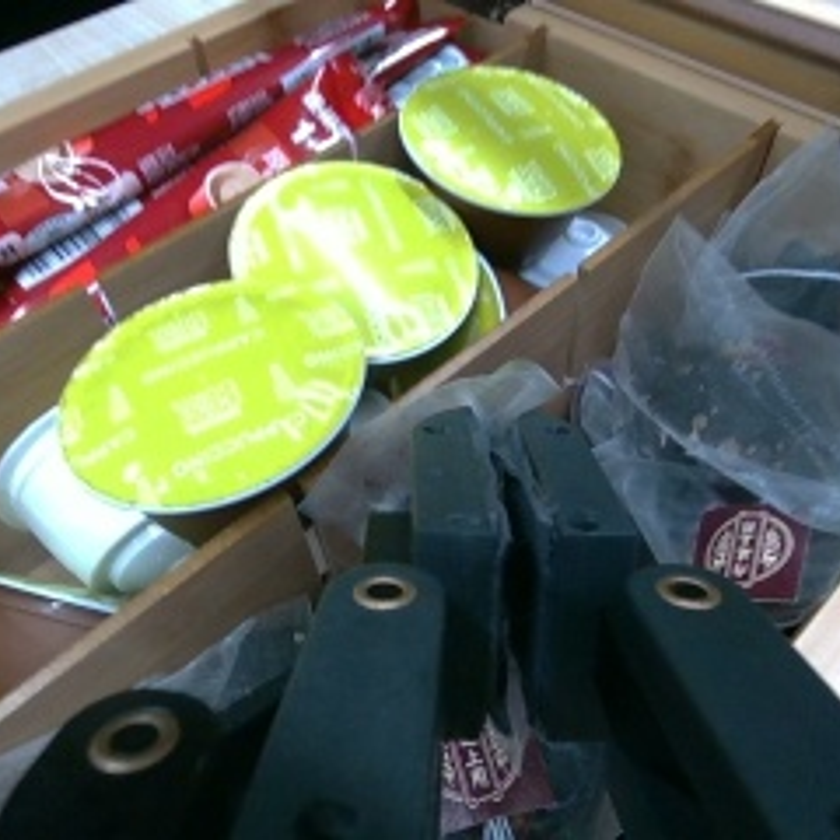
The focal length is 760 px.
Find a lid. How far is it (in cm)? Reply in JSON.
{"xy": [215, 390], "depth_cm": 12.5}
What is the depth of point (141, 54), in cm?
20.9
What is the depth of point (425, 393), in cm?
11.4
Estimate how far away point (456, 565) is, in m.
0.08
